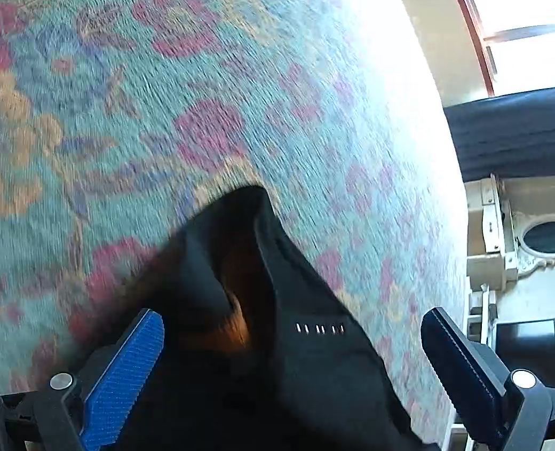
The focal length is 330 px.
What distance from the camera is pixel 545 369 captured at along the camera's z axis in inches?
57.43

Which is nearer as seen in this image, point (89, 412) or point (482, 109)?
point (89, 412)

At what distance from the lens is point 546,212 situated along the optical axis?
245.7 cm

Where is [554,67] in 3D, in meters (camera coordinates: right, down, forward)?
(2.523, -1.449, 1.925)

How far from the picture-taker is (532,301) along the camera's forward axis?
1.97 m

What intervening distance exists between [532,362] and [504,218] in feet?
4.57

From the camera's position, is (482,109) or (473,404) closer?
(473,404)

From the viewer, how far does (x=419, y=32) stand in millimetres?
2304

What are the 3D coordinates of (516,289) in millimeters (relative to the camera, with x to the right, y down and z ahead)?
(1949, 536, 2136)

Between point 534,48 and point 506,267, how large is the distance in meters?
2.00

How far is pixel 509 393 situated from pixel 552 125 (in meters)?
3.29

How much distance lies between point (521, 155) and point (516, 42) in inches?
41.99

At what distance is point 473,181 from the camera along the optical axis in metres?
2.79

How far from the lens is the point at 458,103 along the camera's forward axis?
2544 millimetres

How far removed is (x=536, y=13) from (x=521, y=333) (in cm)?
268.5

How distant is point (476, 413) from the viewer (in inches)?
2.57

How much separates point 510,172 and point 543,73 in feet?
3.45

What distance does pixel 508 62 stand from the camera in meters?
2.14

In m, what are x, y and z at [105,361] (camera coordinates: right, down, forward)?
(-0.048, 0.038, 0.077)

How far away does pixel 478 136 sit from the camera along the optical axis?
2.52 metres
